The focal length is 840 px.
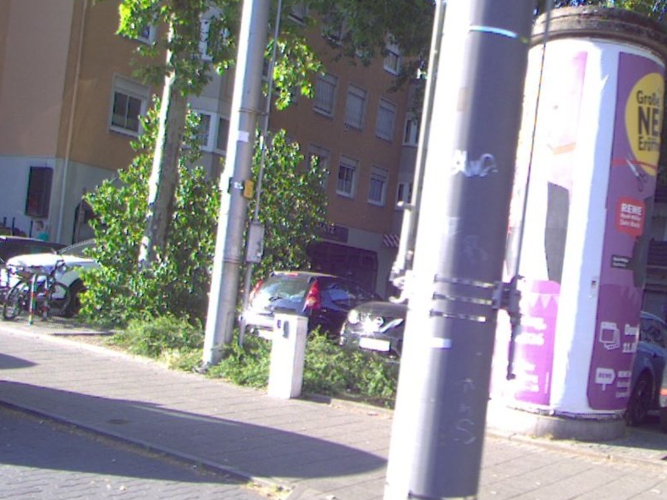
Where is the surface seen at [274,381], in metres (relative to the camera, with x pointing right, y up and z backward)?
(-0.64, -1.43, -9.45)

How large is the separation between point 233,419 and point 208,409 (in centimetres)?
47

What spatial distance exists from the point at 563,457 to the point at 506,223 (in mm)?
4372

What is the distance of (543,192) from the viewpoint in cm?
803

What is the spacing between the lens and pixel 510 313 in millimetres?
3615

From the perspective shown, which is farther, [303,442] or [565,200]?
[565,200]

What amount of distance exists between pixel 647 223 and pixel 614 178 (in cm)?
67

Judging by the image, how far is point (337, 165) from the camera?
3413 cm

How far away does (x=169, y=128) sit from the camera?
15137 mm

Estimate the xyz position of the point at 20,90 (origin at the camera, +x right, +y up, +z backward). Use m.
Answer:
(-8.92, 4.39, -26.05)

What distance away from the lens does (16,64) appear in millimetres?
26278

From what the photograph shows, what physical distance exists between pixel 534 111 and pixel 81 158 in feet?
75.9

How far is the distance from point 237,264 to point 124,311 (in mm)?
4693

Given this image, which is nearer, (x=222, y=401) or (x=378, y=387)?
(x=222, y=401)

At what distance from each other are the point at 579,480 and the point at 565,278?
6.84 ft

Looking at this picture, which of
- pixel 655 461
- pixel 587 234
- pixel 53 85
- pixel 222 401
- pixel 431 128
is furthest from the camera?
pixel 53 85

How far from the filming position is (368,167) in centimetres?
3576

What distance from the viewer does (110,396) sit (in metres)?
8.70

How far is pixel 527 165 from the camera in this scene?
364cm

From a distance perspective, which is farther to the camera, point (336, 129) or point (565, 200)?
point (336, 129)

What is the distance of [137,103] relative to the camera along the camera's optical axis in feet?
87.9

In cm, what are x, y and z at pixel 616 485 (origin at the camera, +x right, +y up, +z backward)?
(230, -184, -646)

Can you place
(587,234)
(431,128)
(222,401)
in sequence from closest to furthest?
(431,128), (587,234), (222,401)
